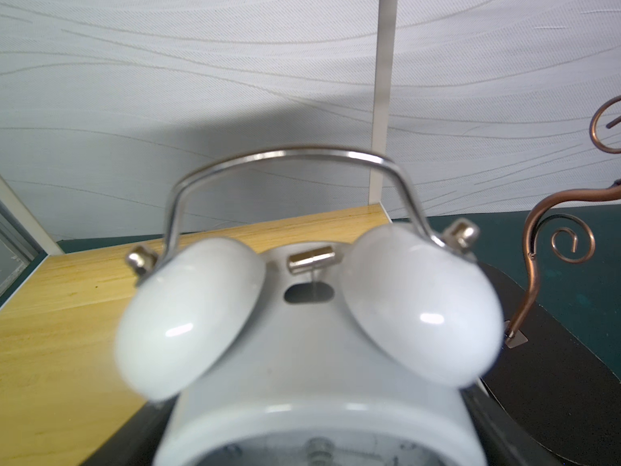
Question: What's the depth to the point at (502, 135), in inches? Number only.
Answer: 16.5

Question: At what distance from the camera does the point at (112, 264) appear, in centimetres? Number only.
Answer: 21.6

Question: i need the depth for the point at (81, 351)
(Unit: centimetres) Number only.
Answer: 16.4

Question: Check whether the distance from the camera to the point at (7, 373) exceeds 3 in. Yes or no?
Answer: Yes

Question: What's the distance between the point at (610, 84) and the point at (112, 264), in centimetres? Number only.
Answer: 63.9

